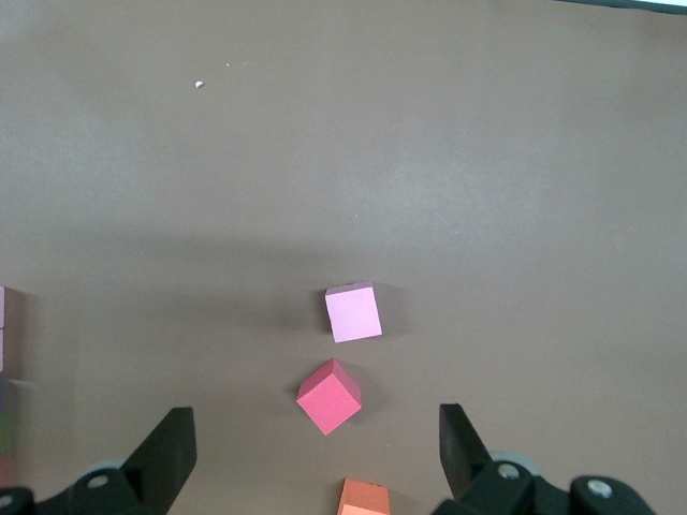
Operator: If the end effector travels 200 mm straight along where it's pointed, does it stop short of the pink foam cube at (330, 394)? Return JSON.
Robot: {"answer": true}
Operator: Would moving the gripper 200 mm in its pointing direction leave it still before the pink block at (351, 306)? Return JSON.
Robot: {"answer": true}
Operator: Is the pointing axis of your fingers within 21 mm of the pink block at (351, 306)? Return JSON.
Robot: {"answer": false}
